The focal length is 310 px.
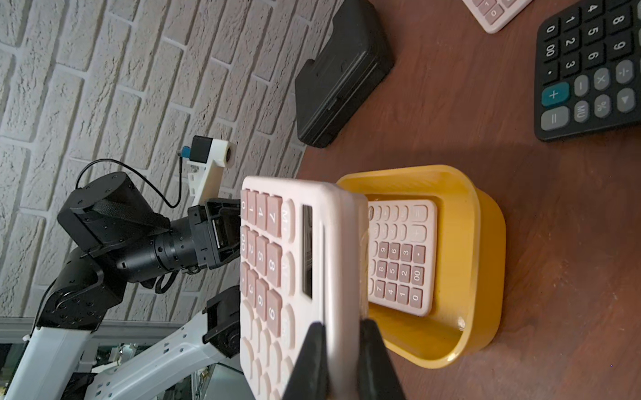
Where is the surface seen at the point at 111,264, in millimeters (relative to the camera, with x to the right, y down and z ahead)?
(-255, 71, 407)

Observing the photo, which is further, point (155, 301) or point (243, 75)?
point (155, 301)

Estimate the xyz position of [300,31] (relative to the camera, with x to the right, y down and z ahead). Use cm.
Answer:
(-4.7, -37.3, 69.4)

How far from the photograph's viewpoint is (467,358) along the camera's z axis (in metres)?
0.294

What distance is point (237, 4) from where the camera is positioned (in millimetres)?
627

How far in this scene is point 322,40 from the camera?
721mm

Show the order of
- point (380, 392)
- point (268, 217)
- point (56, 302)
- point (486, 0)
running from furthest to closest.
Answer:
point (56, 302) > point (486, 0) > point (268, 217) > point (380, 392)

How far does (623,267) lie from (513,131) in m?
0.138

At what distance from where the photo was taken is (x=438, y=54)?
0.395m

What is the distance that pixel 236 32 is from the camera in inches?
25.40

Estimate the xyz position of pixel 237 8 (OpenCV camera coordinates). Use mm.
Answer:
(-175, -381, 630)

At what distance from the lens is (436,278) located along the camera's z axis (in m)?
0.333

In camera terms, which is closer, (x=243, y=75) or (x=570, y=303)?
(x=570, y=303)

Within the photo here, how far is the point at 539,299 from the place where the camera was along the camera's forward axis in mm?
247

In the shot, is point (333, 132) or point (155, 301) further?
point (155, 301)

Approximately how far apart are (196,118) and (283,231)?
0.628m

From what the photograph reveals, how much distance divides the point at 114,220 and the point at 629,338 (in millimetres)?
490

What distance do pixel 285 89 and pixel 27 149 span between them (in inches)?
19.27

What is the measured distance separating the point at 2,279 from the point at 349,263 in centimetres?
83.2

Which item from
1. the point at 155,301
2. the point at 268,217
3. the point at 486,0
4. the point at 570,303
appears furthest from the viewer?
the point at 155,301

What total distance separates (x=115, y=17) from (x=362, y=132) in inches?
19.40

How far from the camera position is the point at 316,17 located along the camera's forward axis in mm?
698

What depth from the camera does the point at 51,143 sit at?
23.27 inches
